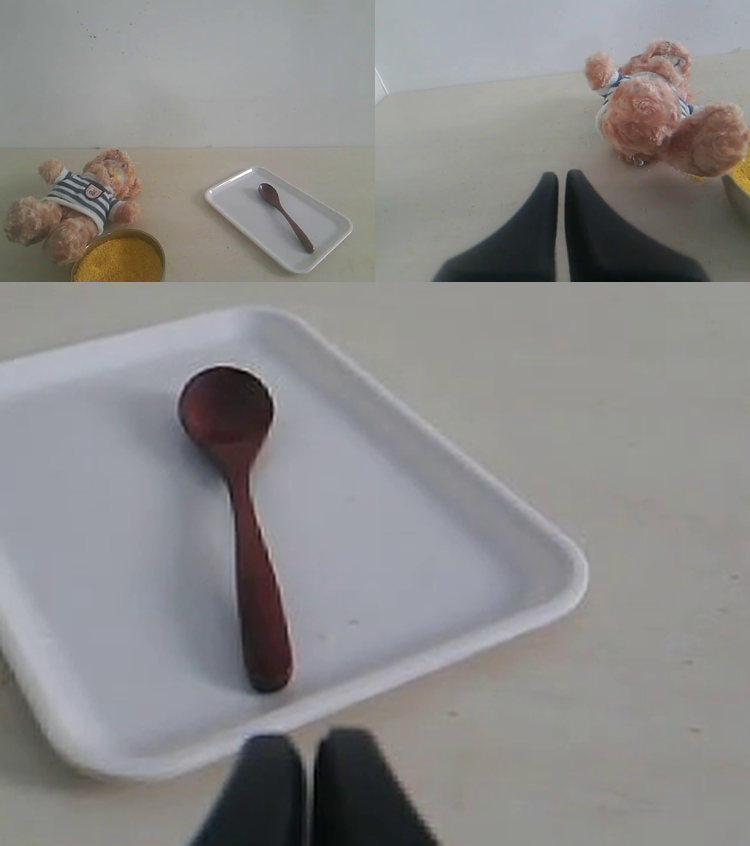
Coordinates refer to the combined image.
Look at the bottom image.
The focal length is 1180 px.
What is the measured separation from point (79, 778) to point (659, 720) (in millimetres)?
181

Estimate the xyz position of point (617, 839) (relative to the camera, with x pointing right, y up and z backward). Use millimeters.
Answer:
(68, -78, -344)

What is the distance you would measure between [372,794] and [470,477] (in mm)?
374

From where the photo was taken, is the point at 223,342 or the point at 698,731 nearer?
the point at 698,731

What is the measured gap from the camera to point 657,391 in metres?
0.545

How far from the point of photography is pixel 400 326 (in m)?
0.588

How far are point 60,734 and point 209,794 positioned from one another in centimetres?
4.8

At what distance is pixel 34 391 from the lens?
52.4 cm

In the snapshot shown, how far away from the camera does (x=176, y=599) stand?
41.5 centimetres

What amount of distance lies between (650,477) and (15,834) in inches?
11.32

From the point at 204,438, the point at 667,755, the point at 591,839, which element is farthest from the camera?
the point at 204,438

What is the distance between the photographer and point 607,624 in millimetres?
417

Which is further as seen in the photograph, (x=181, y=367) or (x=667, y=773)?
(x=181, y=367)

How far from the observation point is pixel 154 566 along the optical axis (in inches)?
16.87

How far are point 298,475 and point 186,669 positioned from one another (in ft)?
0.394

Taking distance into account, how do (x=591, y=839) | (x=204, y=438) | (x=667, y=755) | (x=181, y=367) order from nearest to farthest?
(x=591, y=839) → (x=667, y=755) → (x=204, y=438) → (x=181, y=367)

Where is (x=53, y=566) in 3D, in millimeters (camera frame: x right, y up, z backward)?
(-117, -1, -426)

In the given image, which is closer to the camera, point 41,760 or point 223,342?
point 41,760

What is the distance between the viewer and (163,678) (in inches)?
15.13

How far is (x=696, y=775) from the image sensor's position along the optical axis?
365mm

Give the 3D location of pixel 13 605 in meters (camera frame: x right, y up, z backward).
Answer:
(-0.125, -0.014, -0.404)

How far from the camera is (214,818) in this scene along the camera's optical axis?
97 mm

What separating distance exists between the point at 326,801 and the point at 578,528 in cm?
37.0
